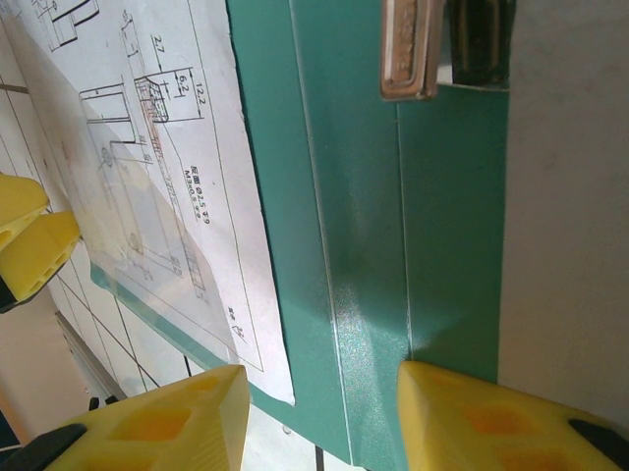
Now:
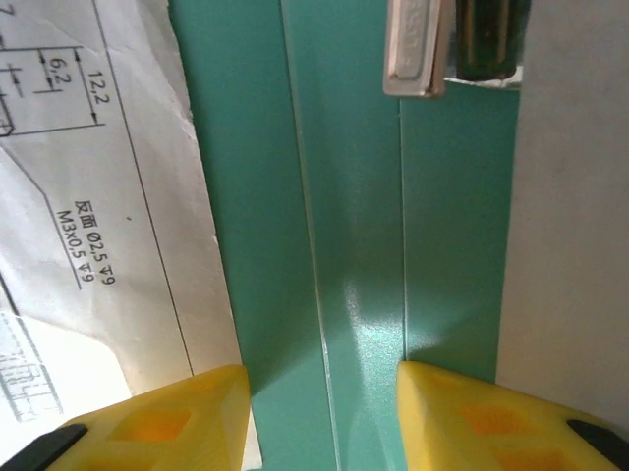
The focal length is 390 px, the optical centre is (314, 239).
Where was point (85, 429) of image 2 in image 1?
on the gripper
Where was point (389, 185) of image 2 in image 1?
moved
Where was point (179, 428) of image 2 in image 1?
on the gripper
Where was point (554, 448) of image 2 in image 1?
on the gripper
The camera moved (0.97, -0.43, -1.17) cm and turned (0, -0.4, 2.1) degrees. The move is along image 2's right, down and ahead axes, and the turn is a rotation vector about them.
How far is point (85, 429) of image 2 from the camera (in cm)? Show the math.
In image 1: it moves with the camera, so can't triangulate
Depth ≈ 6.2 cm
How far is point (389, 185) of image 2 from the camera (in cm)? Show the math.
In image 1: it moved, so can't triangulate
Depth ≈ 7.0 cm
